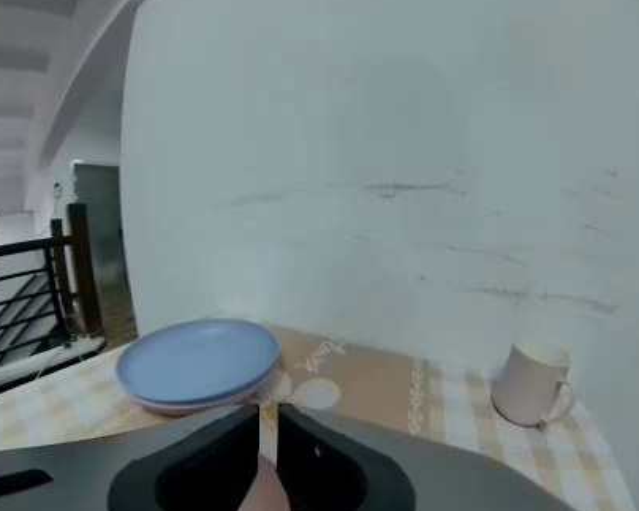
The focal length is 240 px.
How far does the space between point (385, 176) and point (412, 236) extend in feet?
0.360

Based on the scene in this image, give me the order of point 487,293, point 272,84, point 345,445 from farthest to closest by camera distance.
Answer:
1. point 272,84
2. point 487,293
3. point 345,445

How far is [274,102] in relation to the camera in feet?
1.562

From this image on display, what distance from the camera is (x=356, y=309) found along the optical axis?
44.9 centimetres

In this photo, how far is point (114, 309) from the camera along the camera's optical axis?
97.86 inches

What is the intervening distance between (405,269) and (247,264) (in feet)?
1.121

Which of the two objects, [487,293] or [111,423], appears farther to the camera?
[487,293]

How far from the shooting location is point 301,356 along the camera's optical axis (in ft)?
1.292

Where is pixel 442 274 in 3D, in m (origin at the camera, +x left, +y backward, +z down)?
(-0.202, -0.387, 0.027)

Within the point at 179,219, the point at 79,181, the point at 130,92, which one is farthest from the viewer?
the point at 79,181

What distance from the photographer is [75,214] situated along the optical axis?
49.10 inches

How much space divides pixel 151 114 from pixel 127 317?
2737 mm

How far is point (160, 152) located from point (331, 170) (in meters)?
0.588

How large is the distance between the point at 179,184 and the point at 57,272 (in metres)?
2.108

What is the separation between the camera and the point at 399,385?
1.069 ft

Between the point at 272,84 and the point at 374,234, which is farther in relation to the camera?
the point at 272,84

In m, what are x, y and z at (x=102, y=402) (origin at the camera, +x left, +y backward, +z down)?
(0.285, -0.198, 0.194)

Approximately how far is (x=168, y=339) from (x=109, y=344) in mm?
2237

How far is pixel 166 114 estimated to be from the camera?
62.1 cm

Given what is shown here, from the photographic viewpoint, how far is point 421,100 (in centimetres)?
37.3

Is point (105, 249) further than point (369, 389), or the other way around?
point (105, 249)

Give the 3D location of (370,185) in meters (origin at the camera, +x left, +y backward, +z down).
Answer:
(-0.091, -0.423, -0.121)

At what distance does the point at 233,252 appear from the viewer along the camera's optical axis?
1.829ft
